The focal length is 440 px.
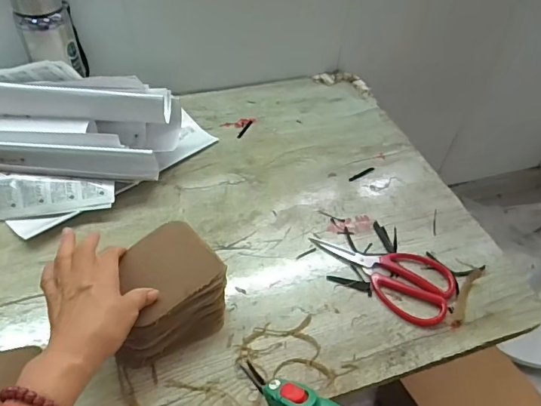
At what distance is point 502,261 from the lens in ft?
1.988

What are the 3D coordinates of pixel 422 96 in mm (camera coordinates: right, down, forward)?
(432, -301, 1241)

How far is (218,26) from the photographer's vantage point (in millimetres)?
853

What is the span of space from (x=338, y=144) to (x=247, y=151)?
0.532ft

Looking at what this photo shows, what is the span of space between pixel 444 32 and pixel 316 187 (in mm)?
708

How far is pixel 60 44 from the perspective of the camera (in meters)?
0.664

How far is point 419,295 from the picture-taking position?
1.828ft

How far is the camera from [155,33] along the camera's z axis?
823 mm

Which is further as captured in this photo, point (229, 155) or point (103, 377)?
point (229, 155)

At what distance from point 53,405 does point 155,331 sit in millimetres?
148

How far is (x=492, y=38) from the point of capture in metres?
1.049

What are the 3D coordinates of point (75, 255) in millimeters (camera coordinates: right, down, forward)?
(-194, 52, 436)

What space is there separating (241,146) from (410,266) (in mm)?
343

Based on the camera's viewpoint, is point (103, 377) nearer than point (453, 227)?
Yes

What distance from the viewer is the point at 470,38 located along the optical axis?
1.092m

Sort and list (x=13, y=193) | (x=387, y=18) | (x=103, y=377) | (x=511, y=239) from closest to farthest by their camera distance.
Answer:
(x=103, y=377), (x=13, y=193), (x=387, y=18), (x=511, y=239)

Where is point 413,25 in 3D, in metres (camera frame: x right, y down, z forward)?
(0.383, -0.475, 1.170)

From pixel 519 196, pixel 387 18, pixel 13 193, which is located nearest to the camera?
pixel 13 193

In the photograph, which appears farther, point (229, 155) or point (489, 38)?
point (489, 38)

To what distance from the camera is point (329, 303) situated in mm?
548

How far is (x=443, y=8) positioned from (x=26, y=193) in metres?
1.041

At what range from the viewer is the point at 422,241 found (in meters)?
0.629

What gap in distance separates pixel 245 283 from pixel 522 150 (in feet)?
4.089
